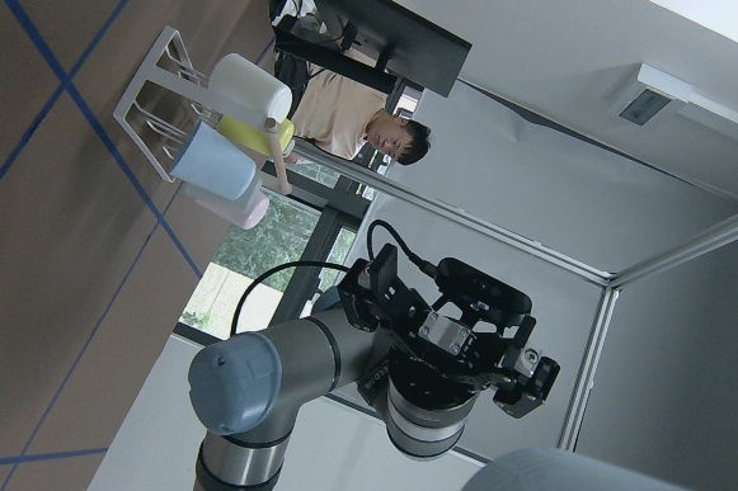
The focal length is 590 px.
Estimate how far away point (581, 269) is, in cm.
146.0
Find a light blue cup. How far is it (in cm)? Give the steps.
Location: (210, 164)
Edge pixels: (186, 148), (248, 185)
Size in pixels = √((248 − 186)² + (185 − 148)²) = 72 px
Physical size ≈ 8.1 cm
Distance from the camera = focal length × physical size ÷ size in pixels = 590 × 8.1 ÷ 72 = 66.4 cm
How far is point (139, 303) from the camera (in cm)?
101.7
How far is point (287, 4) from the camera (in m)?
1.37
